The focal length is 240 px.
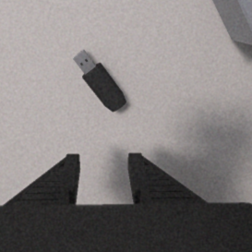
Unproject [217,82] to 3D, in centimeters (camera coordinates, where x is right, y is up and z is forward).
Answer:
(5.7, 2.8, 16.1)

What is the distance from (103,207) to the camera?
0.06m

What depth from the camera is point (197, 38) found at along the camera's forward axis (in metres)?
0.15

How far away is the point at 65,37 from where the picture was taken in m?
0.14

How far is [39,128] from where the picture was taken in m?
0.17

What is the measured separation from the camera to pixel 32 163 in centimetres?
17.8

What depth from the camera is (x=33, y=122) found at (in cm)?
16.3

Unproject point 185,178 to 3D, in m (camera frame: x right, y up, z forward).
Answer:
(0.045, -0.040, 0.193)

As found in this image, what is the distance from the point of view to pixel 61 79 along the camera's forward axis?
152 millimetres

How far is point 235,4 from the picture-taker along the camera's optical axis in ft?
0.39

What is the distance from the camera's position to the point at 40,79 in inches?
5.94

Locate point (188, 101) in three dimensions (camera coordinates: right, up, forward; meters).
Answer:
(0.040, 0.017, 0.165)
